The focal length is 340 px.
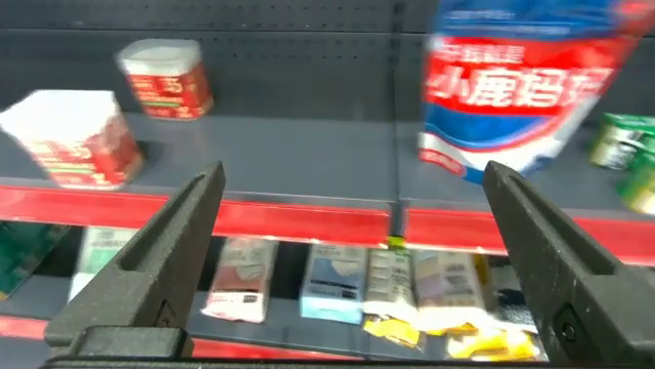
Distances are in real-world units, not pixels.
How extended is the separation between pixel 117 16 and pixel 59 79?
14.6 centimetres

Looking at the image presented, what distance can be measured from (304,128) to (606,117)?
32.2cm

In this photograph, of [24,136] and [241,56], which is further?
[241,56]

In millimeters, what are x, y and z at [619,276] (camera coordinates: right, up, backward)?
(66, -21, -76)

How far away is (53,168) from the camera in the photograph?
0.328 metres

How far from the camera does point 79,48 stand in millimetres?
581

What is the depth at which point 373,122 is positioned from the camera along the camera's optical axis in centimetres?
42.8

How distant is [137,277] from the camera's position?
0.249ft

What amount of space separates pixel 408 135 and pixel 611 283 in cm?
33.7

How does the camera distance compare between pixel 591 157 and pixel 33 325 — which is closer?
pixel 591 157

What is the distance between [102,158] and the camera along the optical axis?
31.9 cm

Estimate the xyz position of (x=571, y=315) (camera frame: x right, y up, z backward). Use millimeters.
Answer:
(57, -30, -78)

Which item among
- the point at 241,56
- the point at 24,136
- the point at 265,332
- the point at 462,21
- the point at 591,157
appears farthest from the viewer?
the point at 265,332

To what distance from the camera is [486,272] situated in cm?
65.3

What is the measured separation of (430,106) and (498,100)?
56 mm

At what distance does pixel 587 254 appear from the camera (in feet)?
0.275

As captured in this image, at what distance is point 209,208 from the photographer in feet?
0.367

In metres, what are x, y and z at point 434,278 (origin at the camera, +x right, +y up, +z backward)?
(0.213, -0.184, -0.665)

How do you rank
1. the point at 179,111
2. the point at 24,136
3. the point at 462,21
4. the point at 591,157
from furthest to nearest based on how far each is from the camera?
the point at 179,111
the point at 591,157
the point at 24,136
the point at 462,21

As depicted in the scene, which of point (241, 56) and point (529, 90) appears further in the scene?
point (241, 56)

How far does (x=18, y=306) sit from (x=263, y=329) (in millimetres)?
548

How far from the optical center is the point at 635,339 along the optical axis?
64 millimetres

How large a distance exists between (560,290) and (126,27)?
2.174ft
